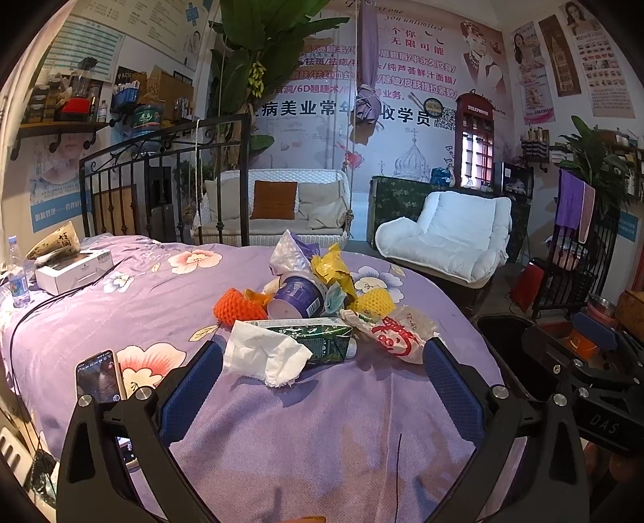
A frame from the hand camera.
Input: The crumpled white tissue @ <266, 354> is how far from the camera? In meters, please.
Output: Roughly 0.236 m from the viewpoint.
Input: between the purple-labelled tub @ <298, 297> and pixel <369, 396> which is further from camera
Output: The purple-labelled tub @ <298, 297> is further away.
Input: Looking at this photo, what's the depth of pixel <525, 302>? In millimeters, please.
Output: 1286 mm from the camera.
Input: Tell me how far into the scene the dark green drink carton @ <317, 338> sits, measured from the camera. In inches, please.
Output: Its depth is about 10.2 in.
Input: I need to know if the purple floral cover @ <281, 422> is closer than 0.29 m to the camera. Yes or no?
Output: Yes.
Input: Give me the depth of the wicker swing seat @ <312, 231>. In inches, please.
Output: Somewhere near 61.0 in.
